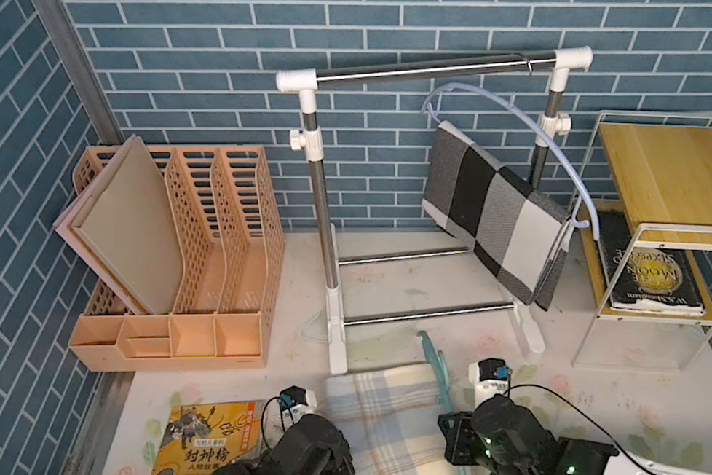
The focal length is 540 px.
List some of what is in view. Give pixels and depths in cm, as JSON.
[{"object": "orange plastic file organizer", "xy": [229, 267], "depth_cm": 105.6}, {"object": "beige flat board", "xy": [135, 236], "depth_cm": 101.8}]
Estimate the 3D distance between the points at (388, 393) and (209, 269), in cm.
50.8
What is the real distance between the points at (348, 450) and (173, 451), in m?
0.307
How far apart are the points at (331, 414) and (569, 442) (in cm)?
38.6
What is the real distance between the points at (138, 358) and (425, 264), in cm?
59.6
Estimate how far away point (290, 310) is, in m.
1.084
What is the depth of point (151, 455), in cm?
90.2
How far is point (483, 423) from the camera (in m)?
0.627
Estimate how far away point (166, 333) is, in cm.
96.3
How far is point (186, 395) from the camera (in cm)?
97.4
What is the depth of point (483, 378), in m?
0.742
